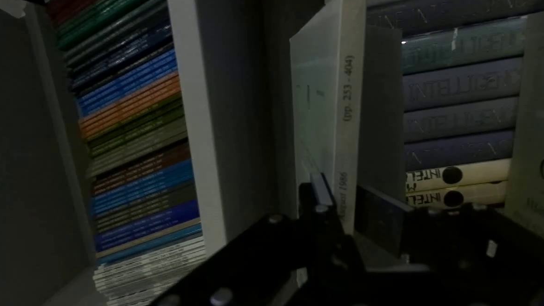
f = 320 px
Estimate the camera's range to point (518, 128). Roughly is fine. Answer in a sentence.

Point (518, 128) is at a depth of 352 mm.

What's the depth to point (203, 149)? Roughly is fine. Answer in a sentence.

The distance from the camera to point (203, 149) is 292 mm.

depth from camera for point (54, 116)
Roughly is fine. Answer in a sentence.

From where the picture was taken, point (54, 116) is about 619 mm away.

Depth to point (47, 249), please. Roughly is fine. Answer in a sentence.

The picture puts point (47, 249) at a depth of 595 mm.

